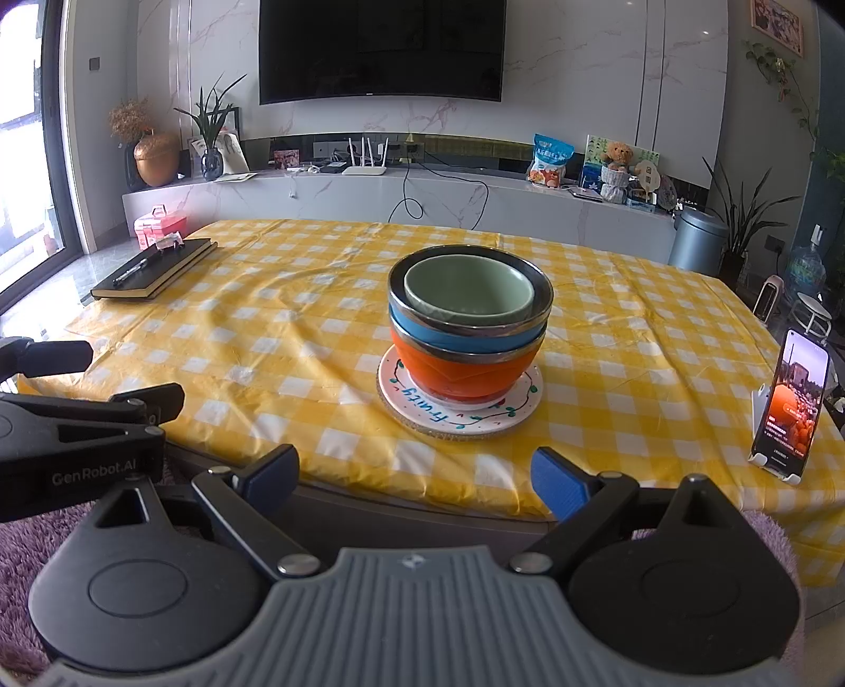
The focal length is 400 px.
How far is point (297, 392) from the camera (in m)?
0.352
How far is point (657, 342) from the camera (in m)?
0.440
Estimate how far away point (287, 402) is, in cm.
34.1
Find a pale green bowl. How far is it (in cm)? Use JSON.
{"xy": [462, 289], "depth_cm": 32.5}
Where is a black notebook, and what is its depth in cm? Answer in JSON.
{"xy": [162, 266], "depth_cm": 53.5}
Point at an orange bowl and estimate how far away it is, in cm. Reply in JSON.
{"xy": [465, 382], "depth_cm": 28.4}
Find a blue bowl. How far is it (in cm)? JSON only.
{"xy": [450, 342], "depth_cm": 26.2}
